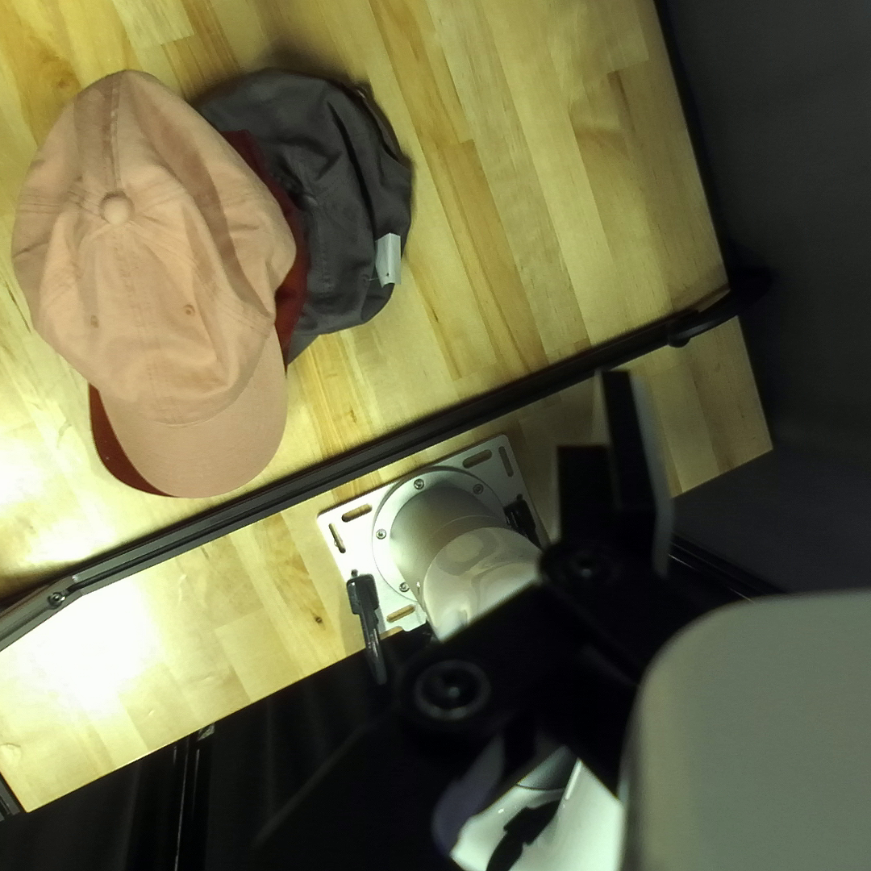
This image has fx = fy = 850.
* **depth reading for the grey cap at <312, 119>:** 613 mm
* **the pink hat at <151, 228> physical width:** 166 mm
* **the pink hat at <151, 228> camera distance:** 522 mm
